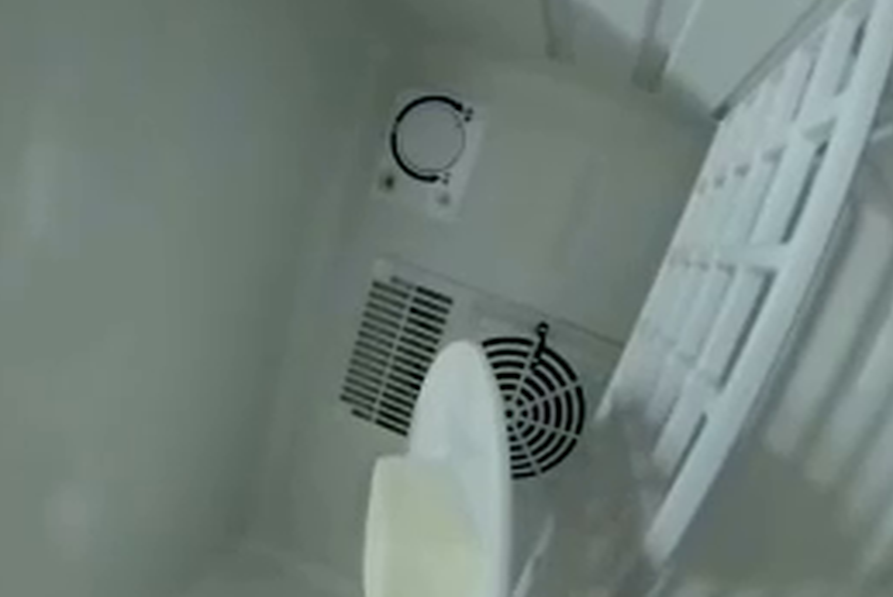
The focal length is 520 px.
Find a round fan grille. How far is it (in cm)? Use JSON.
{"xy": [536, 398], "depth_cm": 26.0}
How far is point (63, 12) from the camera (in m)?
0.102
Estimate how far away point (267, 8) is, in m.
0.163
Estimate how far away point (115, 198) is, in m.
0.148
